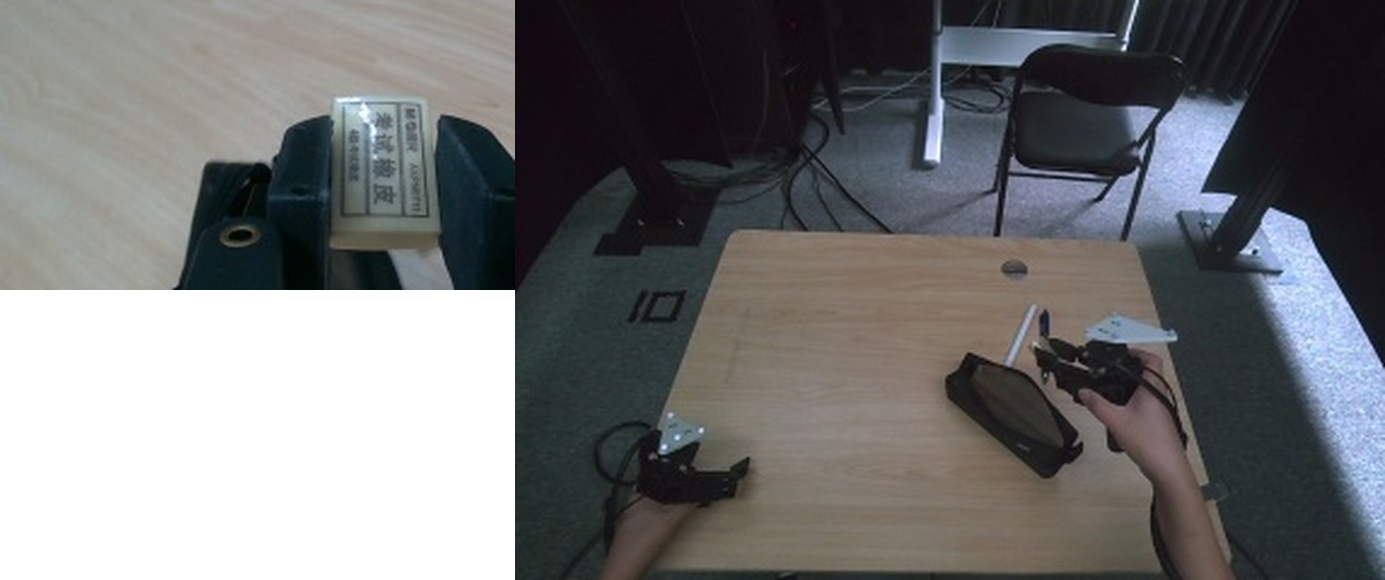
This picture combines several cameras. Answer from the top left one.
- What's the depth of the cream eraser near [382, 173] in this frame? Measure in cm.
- 10.1 cm.
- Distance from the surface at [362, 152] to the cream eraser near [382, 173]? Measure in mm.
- 7 mm.
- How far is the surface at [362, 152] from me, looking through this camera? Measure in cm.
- 10.6 cm.
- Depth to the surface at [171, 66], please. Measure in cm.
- 41.5 cm.
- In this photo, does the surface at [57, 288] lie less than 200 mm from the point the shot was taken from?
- No.
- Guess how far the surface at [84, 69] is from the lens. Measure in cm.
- 43.7 cm.
